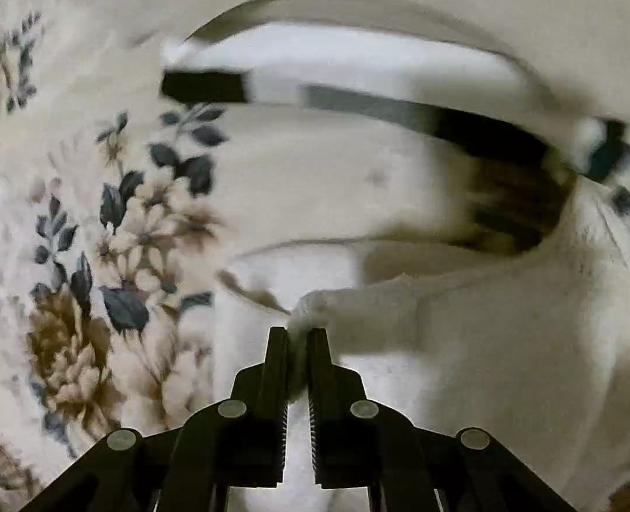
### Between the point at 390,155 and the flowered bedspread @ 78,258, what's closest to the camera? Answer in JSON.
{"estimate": "point at 390,155"}

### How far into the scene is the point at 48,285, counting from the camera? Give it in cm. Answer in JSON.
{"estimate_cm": 23.0}

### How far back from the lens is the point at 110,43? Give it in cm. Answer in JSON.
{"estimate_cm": 20.0}

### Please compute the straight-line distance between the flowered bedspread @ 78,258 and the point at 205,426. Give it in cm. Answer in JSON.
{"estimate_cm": 21.0}

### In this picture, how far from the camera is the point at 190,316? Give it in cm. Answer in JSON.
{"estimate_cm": 19.8}

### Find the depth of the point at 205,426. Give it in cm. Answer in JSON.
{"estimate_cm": 7.0}

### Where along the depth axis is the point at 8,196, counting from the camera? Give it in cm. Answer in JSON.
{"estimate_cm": 23.8}

